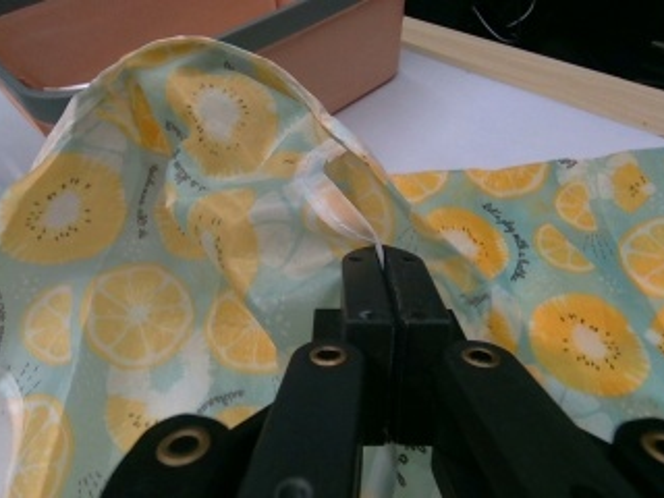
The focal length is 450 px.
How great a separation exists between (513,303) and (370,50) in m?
0.222

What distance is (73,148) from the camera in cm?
16.3

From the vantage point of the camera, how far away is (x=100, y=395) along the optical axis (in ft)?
0.576

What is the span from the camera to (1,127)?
1.241ft

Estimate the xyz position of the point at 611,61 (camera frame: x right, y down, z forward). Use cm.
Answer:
(90.8, -61.1, 145.6)

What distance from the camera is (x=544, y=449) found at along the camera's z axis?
0.051 metres

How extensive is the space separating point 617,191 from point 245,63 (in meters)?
0.198

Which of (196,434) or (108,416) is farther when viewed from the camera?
(108,416)

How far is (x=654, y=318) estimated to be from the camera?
19.2 cm

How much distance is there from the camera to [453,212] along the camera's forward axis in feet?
0.785

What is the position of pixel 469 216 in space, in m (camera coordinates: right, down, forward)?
(0.073, -0.017, 0.238)

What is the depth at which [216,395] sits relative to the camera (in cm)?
18.1

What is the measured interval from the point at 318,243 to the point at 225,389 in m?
0.091

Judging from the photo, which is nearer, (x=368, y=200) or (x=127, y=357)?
(x=368, y=200)

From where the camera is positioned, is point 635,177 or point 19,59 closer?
point 635,177

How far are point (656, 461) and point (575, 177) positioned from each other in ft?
0.727

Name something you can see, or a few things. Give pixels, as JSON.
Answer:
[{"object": "fruit-print bag", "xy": [204, 260]}]

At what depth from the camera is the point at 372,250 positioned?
112 millimetres
